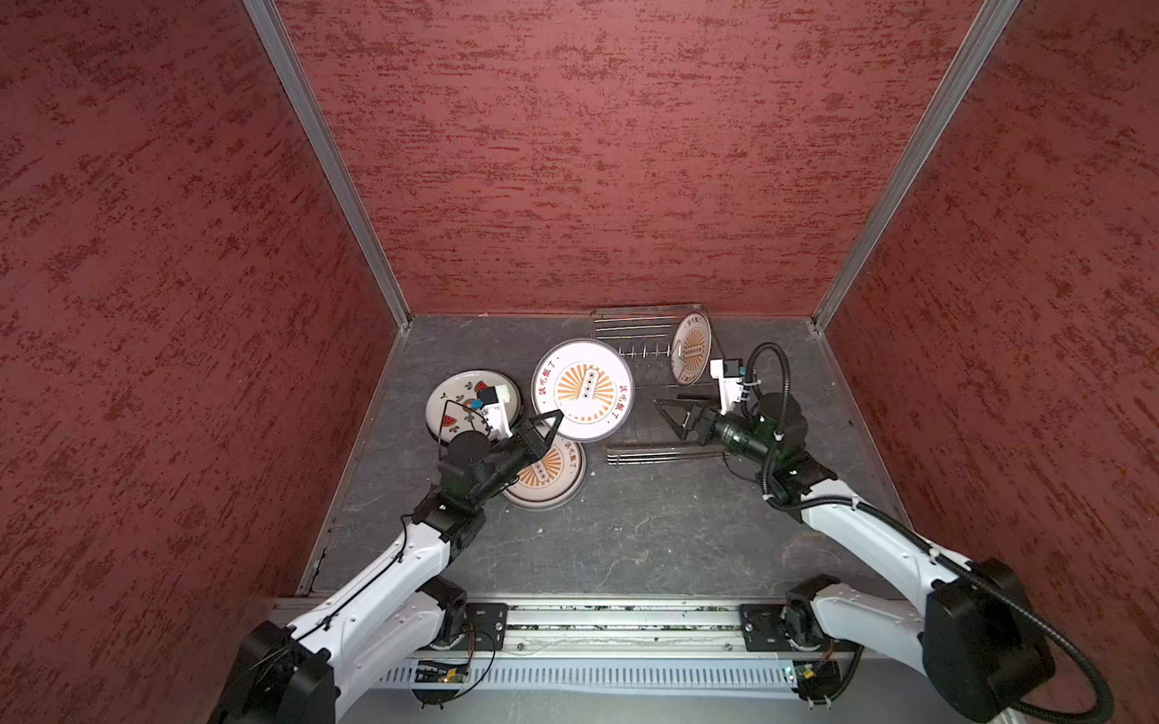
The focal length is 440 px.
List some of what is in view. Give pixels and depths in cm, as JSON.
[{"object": "aluminium base rail", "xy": [533, 629], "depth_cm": 76.3}]
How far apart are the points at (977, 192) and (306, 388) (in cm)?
130.1
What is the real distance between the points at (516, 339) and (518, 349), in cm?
3.6
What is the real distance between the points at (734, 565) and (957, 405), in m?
0.51
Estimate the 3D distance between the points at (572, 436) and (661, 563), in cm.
31.1
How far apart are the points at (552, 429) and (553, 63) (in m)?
0.65
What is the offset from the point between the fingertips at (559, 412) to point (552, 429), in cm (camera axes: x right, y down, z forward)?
-0.9, 2.4, -3.0
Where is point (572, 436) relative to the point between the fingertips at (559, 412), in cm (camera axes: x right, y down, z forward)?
2.4, 3.8, -1.8
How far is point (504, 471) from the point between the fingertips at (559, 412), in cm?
14.8
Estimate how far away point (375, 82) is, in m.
0.82
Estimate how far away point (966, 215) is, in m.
0.81
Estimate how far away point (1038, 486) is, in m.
0.67
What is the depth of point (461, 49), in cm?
77.2
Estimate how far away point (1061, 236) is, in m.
0.64
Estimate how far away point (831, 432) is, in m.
1.02
